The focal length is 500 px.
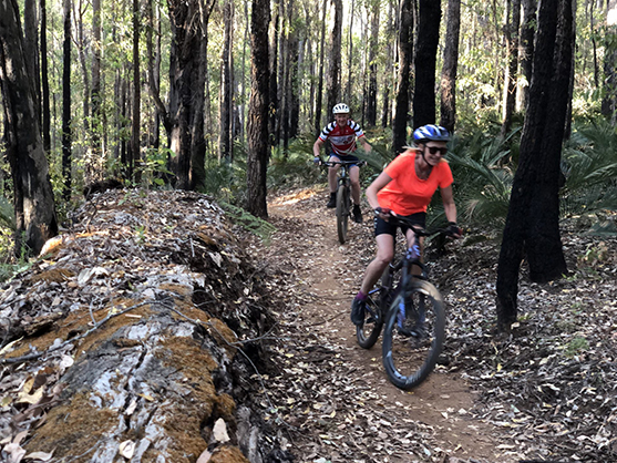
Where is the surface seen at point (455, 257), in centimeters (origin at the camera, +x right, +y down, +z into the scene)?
(220, 39, 755)

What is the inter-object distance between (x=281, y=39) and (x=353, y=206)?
51.8ft

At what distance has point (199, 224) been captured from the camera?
222 inches

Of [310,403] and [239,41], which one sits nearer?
[310,403]

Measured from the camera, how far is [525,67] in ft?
48.7

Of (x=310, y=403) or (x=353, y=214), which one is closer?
(x=310, y=403)

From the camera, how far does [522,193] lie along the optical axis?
5.03m

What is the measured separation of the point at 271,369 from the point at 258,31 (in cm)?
774

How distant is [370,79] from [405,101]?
71.3ft

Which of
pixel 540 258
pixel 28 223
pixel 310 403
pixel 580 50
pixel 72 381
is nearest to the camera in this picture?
pixel 72 381

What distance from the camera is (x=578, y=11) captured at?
50.4 meters

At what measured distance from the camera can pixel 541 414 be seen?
3971mm

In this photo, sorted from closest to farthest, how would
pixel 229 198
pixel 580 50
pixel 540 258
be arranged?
pixel 540 258, pixel 229 198, pixel 580 50

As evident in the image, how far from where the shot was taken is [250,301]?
517 centimetres

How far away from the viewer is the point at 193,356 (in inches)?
106

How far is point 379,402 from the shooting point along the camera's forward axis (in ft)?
14.0

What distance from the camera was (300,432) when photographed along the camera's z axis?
11.8ft

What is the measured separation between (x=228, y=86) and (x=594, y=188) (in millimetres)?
17450

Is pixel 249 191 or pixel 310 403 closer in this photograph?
pixel 310 403

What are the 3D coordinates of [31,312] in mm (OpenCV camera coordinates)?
(-1725, 507, 3113)

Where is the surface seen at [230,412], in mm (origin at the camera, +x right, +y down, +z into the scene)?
(-397, 926, 2567)

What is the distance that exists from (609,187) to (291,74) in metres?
20.6

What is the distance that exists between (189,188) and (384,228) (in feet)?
23.0
